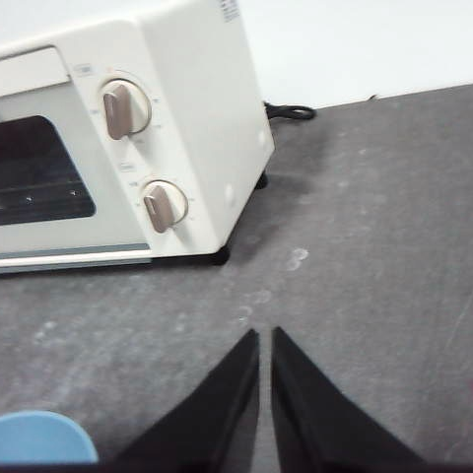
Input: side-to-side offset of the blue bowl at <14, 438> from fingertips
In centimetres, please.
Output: 12.4 centimetres to the left
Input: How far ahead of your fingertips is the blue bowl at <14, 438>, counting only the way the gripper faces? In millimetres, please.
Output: roughly 65 millimetres
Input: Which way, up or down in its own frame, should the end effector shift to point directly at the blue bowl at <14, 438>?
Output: down
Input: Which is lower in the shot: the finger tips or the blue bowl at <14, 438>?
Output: the blue bowl at <14, 438>
